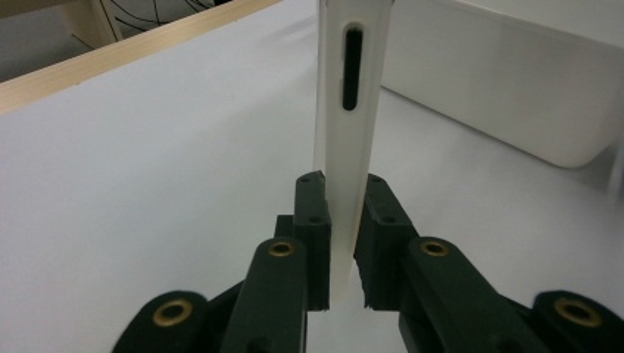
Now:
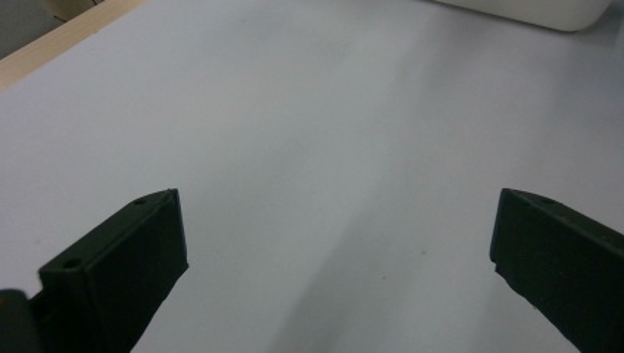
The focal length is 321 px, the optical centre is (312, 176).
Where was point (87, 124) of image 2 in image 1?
[29, 191]
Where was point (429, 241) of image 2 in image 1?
out of view
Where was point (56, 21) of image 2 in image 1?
[74, 40]
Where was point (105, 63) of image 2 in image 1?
[74, 121]
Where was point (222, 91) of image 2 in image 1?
[189, 176]
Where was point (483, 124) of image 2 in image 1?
hidden
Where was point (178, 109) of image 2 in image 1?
[135, 189]
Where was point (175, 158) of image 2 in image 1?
[114, 252]
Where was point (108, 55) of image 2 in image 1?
[81, 111]
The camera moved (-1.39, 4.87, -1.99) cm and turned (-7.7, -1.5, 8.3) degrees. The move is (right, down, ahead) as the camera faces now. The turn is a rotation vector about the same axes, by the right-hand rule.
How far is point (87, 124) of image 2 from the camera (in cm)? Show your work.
Same point in image 1: (29, 191)
Lens distortion: small
Corrected for the turn = (29, 191) rotated by (7.7, 1.5, -8.3) degrees = (47, 187)
Parallax in y = 187 - 124 = 63 px
Pixels from centre = 187 - 176 = 11 px
Depth = (focal length · move down - pixels from centre · move ahead) / parallax = (321 · 4.87 - 11 · (-1.99)) / 63 = (1563.27 - (-21.89)) / 63 = 1585.16 / 63 = 25.2 cm
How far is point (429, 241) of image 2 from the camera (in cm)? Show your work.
Same point in image 1: out of view, so can't triangulate
Estimated depth ≈ 17.4 cm
